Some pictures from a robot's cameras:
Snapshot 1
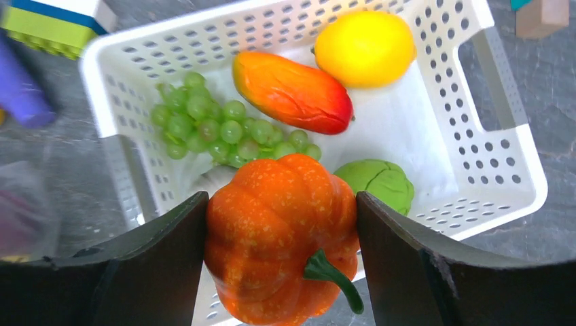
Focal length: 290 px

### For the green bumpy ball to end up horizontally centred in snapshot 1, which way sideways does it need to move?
Left.

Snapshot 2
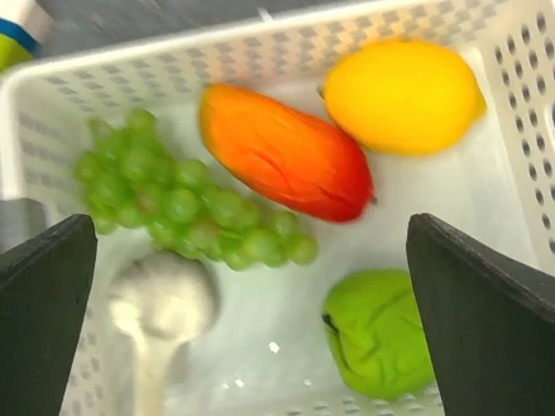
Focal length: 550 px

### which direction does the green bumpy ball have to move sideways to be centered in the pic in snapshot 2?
Left.

